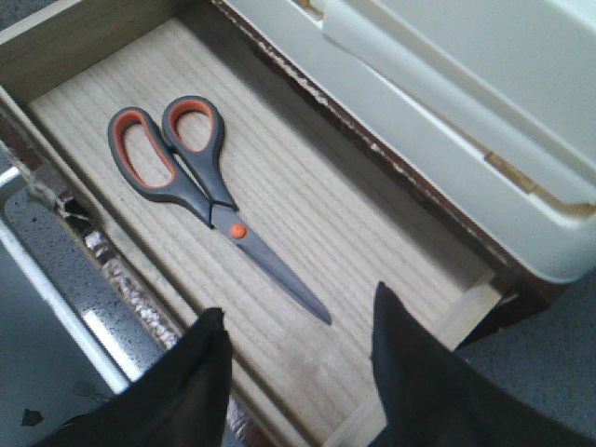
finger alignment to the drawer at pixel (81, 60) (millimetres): 155 left, 57 up
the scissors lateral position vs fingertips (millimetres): 58 left
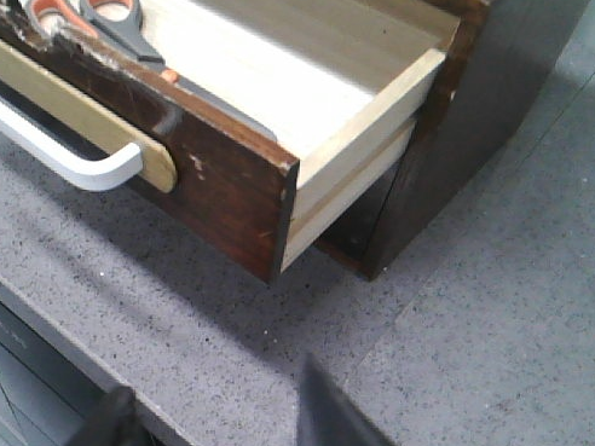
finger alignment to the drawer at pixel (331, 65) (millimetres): 71 right, 55 up
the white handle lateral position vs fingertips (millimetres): 59 left
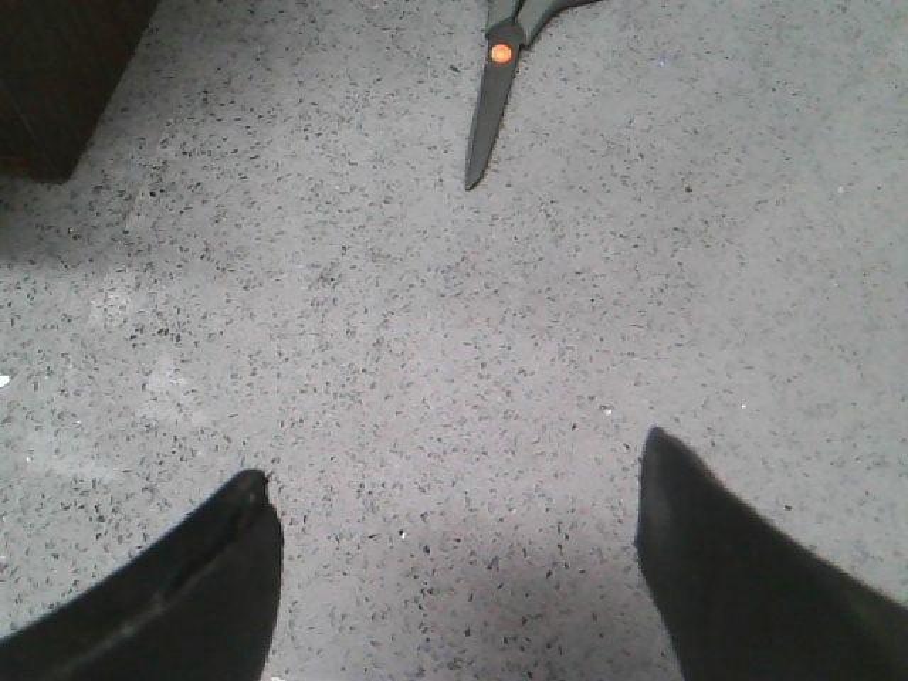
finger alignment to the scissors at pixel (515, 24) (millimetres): 28 right, 88 up
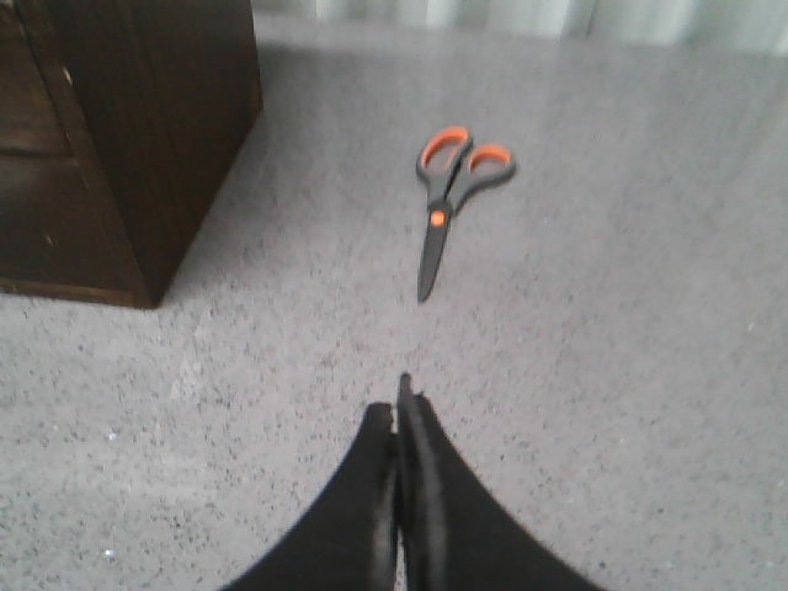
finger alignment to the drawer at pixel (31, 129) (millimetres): 171 left, 37 up
